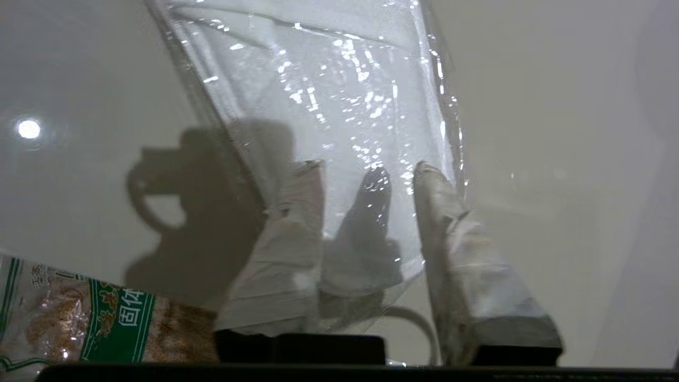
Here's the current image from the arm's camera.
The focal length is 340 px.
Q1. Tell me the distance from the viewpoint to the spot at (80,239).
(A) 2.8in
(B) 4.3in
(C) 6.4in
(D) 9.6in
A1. (C) 6.4in

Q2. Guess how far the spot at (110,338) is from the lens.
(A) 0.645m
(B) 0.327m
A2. (B) 0.327m

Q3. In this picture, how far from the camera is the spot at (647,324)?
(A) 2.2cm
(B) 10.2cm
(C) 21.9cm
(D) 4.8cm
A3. (C) 21.9cm

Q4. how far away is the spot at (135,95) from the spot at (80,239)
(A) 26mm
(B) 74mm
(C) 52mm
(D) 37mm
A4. (B) 74mm

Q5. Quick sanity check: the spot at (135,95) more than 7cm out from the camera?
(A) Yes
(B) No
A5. (A) Yes

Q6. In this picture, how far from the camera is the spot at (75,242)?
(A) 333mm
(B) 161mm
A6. (B) 161mm

